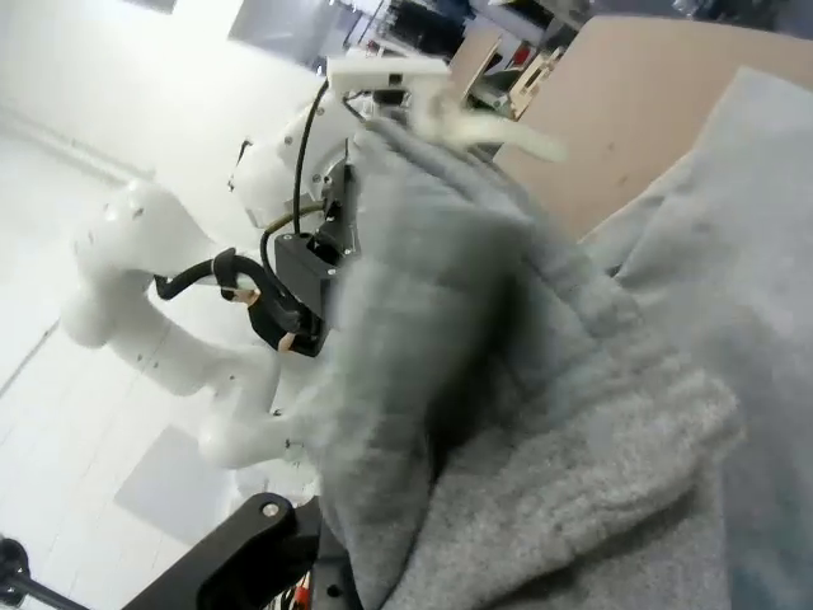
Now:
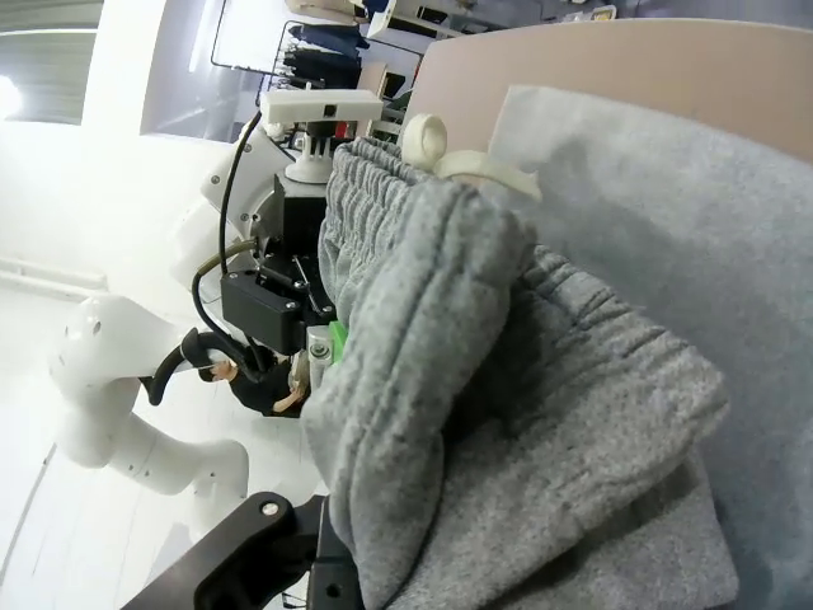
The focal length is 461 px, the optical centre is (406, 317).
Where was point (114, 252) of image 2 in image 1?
[170, 148]
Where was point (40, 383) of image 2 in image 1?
[61, 256]
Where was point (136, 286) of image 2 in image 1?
[182, 187]
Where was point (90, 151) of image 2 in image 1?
[173, 44]
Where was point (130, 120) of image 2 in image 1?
[220, 22]
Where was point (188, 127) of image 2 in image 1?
[275, 46]
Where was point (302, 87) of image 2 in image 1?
[400, 38]
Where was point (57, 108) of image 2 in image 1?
out of view
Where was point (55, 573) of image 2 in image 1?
[24, 447]
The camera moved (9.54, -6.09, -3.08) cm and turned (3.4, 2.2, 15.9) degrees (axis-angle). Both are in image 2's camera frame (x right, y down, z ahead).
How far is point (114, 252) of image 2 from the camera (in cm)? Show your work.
Match in image 1: (170, 148)
Lens distortion: too large to triangulate
Estimated depth ≈ 372.1 cm
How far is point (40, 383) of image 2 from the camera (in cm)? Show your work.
Match in image 1: (61, 256)
Lens distortion: too large to triangulate
Estimated depth ≈ 322.3 cm
